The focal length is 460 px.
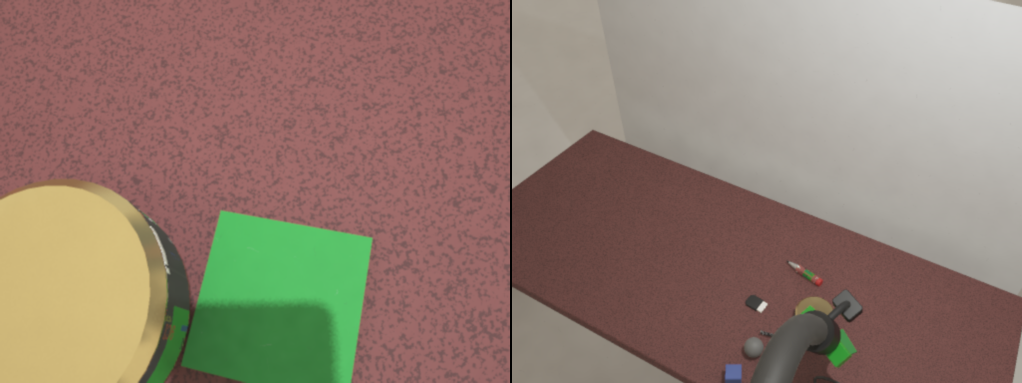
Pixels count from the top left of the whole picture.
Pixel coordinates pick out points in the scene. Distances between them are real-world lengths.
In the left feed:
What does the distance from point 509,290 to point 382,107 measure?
0.083 metres

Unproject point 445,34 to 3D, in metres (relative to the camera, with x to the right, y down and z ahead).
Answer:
(0.080, -0.067, 0.196)

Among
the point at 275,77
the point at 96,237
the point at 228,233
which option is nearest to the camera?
the point at 96,237

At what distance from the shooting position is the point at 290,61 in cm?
20.2

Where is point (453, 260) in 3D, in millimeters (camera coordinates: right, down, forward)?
(71, 25, 164)

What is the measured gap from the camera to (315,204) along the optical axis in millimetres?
178

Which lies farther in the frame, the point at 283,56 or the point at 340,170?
the point at 283,56

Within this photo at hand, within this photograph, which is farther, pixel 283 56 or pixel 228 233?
pixel 283 56

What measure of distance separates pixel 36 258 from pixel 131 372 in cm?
4.9

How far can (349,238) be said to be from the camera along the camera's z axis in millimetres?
169

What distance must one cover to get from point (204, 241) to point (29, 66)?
126 mm

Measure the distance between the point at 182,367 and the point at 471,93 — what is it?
0.153m

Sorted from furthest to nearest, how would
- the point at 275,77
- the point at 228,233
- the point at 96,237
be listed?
the point at 275,77, the point at 228,233, the point at 96,237

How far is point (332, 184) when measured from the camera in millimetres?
180

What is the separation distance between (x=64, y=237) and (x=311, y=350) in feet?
0.297

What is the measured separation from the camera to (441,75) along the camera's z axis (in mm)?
189

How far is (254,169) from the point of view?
18.7 centimetres

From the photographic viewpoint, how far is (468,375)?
0.152 metres

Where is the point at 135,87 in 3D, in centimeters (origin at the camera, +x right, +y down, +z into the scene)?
(-5.4, -4.7, 20.9)

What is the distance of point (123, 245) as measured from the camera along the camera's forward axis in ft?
0.480

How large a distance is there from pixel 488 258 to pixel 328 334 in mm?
63

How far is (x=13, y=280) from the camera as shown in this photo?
0.148 meters
